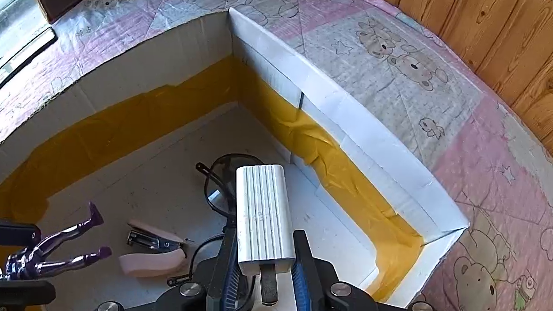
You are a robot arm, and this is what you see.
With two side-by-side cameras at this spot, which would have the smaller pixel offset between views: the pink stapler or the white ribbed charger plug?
the pink stapler
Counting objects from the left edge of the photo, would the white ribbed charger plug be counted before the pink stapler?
no
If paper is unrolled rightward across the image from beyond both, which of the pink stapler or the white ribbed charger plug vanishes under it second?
the white ribbed charger plug
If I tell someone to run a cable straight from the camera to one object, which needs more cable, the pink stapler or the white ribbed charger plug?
the pink stapler
